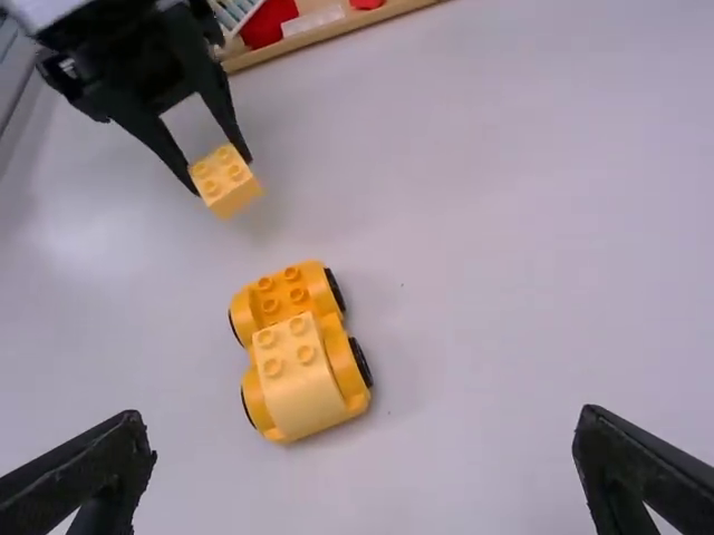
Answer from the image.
The camera is separated from the car seen at [298, 354] by 19.9 centimeters.
The spot at pixel [640, 103] lies at roughly 29.8 centimeters from the camera.
The distance separating the car seen at [298, 354] and the spot at pixel [409, 25] is roughly 36.7 centimeters.
The distance from the camera to the spot at pixel [507, 96] is 33.3 centimeters.
